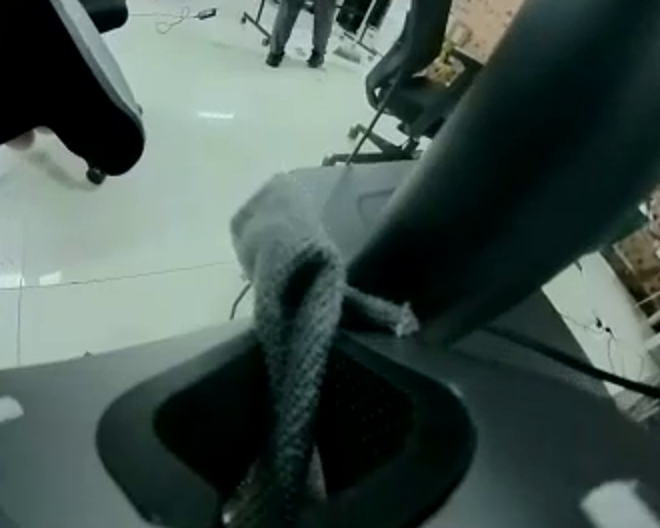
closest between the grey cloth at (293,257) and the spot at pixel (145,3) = grey cloth at (293,257)
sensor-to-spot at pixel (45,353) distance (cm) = 53
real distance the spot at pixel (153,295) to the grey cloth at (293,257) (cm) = 77
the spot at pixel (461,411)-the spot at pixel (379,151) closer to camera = spot at pixel (461,411)
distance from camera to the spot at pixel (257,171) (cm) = 112
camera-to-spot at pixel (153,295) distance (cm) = 72
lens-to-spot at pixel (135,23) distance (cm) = 136
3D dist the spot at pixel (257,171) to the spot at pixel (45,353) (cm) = 90
